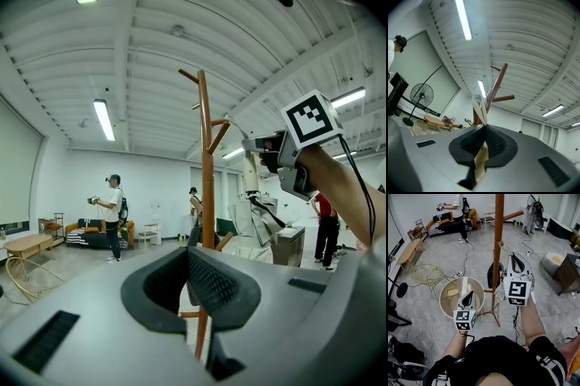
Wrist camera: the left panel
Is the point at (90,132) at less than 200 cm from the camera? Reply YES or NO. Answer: NO.
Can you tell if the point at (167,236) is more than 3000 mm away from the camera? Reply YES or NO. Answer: YES.
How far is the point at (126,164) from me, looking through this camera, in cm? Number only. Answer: 446.0
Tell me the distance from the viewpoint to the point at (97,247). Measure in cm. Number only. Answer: 333.8
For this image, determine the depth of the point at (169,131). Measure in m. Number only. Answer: 3.687
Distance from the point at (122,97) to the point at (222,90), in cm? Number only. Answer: 229.9
